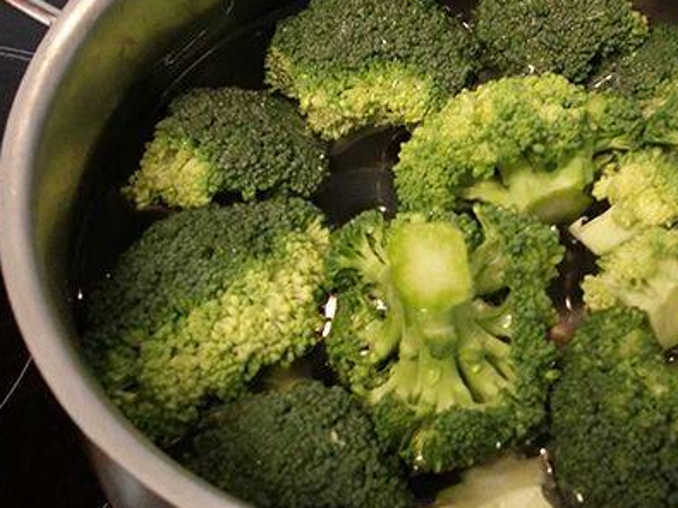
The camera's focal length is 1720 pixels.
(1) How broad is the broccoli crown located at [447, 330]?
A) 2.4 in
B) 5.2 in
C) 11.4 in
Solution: A)
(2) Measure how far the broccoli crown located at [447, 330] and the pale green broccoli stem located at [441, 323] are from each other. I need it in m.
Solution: 0.002 m
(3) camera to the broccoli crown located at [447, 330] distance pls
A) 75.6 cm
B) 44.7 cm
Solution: B)
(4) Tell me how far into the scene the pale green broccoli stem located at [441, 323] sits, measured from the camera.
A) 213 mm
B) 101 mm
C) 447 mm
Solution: C)
